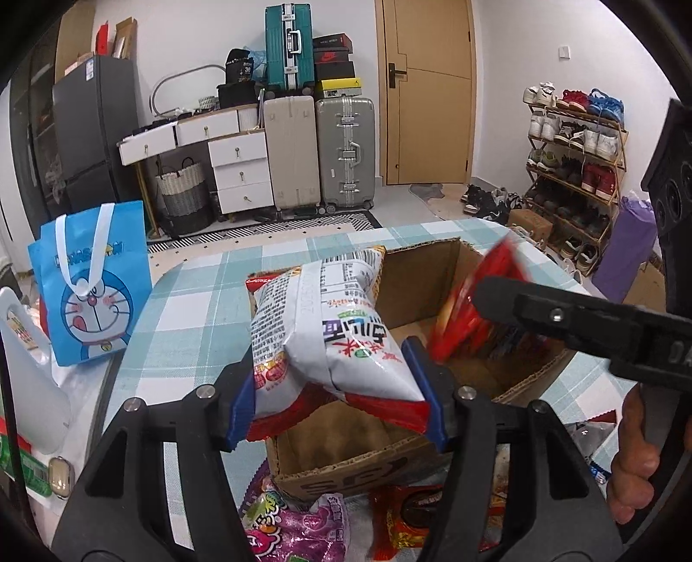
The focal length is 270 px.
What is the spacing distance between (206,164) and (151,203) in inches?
26.63

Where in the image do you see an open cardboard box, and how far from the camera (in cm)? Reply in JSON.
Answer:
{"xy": [346, 471], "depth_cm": 11.5}

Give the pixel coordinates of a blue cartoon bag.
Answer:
(91, 285)

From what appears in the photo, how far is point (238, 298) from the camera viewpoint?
1.445ft

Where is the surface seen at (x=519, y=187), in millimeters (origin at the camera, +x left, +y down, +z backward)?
(-1788, -828, -2094)

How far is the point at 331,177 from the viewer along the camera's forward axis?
200.2 cm

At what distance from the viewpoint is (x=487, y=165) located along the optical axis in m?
2.50

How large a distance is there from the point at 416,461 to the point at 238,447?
19.3cm

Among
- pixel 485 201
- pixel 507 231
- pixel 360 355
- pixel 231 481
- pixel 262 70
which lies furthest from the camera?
pixel 485 201

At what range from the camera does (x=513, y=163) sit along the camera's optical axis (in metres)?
2.08

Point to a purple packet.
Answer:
[299, 528]

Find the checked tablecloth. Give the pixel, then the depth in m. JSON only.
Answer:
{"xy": [195, 294], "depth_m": 0.454}

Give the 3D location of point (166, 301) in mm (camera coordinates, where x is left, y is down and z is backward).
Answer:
(332, 58, -436)

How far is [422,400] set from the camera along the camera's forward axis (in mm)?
75

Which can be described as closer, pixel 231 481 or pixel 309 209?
pixel 231 481

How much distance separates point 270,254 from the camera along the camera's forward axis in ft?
1.84

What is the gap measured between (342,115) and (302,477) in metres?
2.04

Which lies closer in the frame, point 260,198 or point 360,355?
point 360,355

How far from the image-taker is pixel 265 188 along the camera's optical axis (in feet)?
6.58

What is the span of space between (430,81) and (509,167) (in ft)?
3.86

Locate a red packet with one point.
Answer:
(411, 515)

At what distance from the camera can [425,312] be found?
0.35 meters
